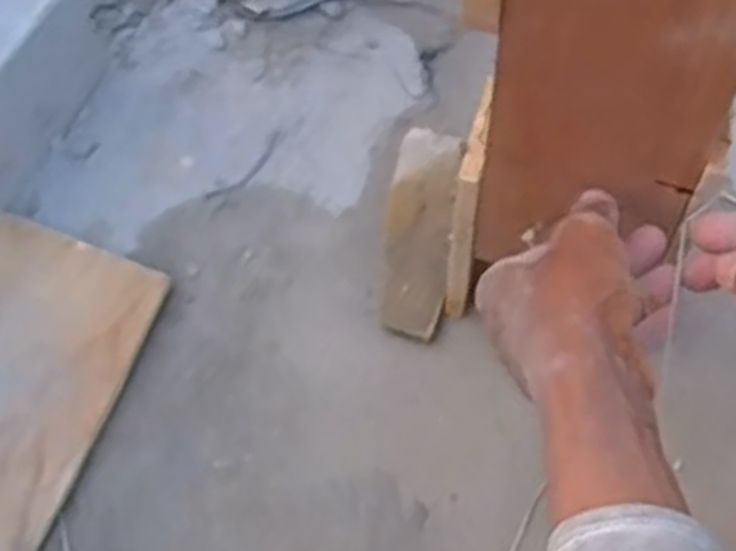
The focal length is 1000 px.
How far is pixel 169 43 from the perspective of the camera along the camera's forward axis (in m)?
0.800

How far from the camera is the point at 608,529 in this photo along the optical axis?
328mm

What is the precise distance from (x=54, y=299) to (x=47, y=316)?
0.012 meters

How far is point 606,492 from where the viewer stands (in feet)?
1.111

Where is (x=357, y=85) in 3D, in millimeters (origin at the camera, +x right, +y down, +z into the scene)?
(-7, -147, 774)

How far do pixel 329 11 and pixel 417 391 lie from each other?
33.2 cm

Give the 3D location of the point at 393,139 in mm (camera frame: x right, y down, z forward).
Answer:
(20, -103, 753)

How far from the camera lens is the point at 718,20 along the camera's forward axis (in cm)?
38.5

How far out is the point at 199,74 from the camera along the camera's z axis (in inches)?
30.87

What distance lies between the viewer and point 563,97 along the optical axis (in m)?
0.455

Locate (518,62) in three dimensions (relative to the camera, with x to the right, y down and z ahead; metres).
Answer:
(0.067, -0.094, 0.441)

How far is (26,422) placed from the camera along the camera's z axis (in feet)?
2.074

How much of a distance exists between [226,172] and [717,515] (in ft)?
1.352

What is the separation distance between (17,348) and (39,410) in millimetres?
46

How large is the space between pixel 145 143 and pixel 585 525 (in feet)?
1.698

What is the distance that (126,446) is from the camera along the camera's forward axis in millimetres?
637

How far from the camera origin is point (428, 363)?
0.659 meters

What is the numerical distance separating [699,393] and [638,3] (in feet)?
1.076
